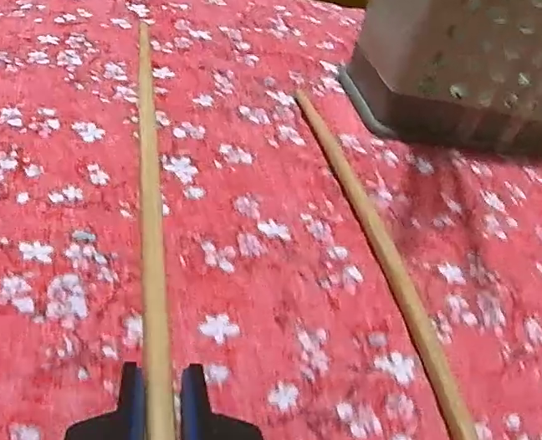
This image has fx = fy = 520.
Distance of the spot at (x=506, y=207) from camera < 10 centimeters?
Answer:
no
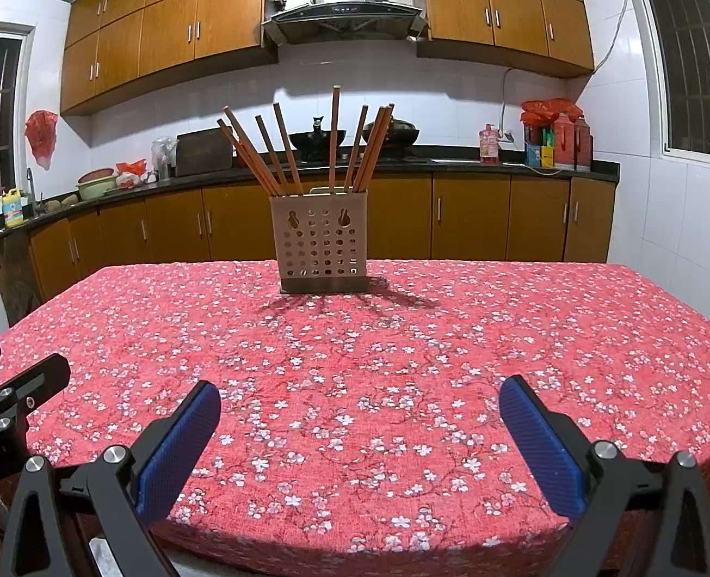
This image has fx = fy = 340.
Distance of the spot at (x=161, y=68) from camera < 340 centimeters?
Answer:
yes
